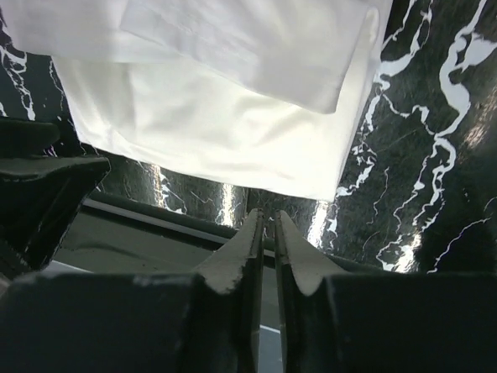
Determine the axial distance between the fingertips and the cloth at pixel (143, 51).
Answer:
around 101 millimeters
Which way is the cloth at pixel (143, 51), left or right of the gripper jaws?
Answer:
left
